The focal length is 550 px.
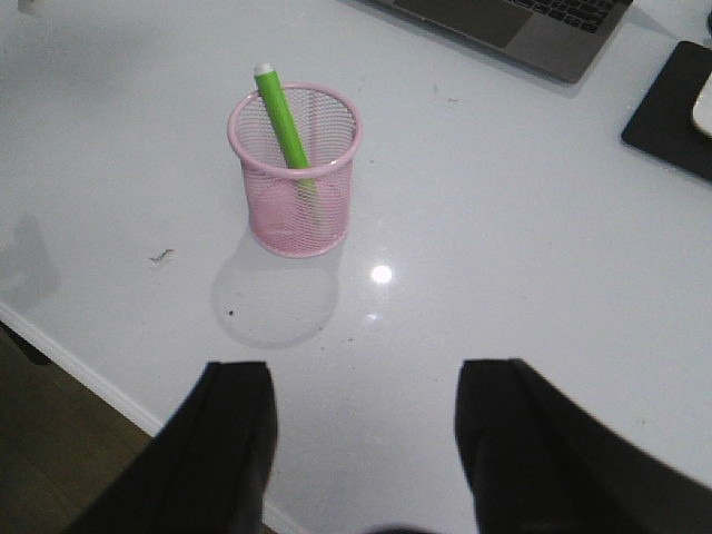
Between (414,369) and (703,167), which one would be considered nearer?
(414,369)

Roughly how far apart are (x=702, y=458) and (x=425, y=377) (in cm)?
18.0

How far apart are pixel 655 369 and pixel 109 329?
37.9cm

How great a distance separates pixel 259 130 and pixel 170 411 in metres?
0.199

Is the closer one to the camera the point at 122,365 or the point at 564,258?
the point at 122,365

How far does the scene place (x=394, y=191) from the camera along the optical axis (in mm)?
466

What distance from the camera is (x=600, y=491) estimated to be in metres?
0.073

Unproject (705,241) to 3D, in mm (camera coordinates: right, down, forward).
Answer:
(288, -10, 450)

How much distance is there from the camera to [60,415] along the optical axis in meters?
1.131

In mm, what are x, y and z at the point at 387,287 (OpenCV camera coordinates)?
(27, 25, 411)

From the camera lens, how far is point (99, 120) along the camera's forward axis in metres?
0.498

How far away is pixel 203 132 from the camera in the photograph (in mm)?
495

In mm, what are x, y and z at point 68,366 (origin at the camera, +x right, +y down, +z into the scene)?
(-189, 75, 367)

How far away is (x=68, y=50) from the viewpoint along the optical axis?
1.809ft

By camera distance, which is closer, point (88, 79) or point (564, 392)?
point (564, 392)

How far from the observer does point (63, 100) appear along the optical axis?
1.673ft

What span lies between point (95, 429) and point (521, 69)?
40.93 inches

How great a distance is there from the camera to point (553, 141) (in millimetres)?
510

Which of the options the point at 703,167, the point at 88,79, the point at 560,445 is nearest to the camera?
the point at 560,445

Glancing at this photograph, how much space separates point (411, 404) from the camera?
1.185ft

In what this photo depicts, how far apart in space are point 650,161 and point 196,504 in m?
0.529

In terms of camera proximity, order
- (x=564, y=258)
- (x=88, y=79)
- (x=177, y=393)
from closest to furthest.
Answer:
(x=177, y=393) → (x=564, y=258) → (x=88, y=79)

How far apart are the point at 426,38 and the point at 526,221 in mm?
255
